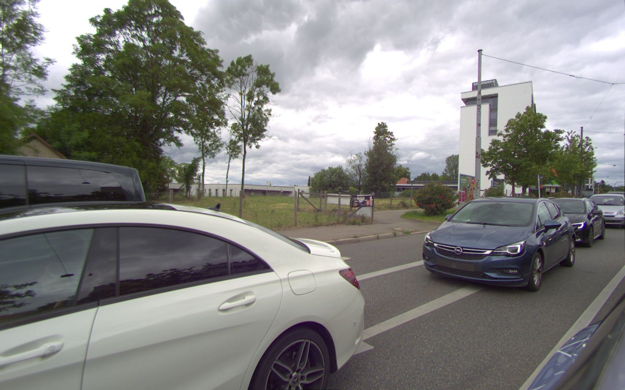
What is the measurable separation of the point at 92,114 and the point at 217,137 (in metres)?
16.6

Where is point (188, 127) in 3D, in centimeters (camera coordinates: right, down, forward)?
(-1035, -531, 2795)

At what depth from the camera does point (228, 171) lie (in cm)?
4084

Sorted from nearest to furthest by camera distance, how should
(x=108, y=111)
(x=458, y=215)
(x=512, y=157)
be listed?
1. (x=458, y=215)
2. (x=108, y=111)
3. (x=512, y=157)

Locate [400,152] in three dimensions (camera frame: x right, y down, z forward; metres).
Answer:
(16.88, -6.77, 59.29)

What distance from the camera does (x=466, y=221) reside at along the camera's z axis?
5881 mm

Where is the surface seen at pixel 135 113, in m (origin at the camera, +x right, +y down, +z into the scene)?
(-12.27, -5.29, 22.96)

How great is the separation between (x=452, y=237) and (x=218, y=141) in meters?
36.8

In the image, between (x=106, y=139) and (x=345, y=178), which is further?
(x=345, y=178)

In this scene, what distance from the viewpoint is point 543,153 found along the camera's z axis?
82.6 feet

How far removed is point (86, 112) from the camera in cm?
2124

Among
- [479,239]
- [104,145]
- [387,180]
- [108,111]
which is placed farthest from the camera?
[387,180]

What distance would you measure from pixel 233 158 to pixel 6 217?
134ft

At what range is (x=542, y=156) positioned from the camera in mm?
26672

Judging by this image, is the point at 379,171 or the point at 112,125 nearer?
the point at 112,125

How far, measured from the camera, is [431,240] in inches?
229

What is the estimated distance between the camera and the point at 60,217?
151 cm

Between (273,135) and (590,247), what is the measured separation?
2854 cm

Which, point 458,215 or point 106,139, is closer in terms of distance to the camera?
point 458,215

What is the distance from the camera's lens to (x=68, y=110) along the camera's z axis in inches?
834

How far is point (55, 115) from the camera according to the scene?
2074 cm

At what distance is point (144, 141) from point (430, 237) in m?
23.7

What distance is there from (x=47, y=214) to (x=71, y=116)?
25004 mm
